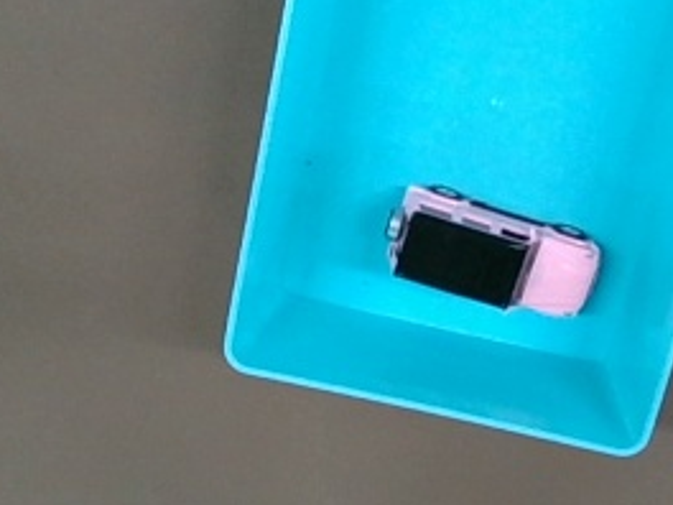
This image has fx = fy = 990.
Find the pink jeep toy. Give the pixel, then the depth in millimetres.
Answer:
column 495, row 253, 568 mm
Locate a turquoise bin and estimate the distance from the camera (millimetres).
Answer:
column 508, row 16, 565 mm
